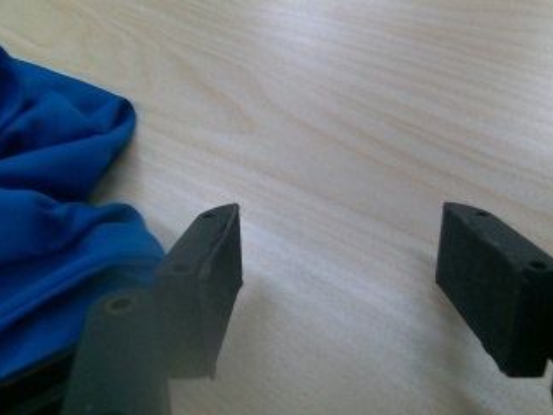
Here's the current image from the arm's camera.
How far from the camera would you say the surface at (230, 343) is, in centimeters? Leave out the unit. 11.0
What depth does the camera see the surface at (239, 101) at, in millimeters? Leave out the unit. 161
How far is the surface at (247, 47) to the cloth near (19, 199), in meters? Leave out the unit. 0.118
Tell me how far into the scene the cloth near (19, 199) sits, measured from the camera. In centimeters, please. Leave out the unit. 10.4
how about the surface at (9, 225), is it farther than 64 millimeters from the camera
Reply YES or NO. YES.
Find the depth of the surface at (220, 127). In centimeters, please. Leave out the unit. 15.4
